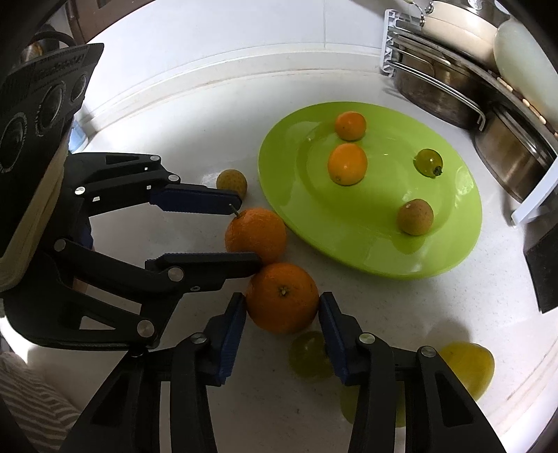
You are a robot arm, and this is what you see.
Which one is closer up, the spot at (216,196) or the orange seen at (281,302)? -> the orange seen at (281,302)
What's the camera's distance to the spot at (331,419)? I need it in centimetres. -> approx. 9.7 cm
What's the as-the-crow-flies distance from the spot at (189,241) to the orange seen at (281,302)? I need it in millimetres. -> approx. 103 mm
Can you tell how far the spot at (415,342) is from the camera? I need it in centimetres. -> approx. 11.4 cm
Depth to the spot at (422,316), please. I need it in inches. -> approx. 4.8 in
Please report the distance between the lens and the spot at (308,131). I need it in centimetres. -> approx. 20.3 cm
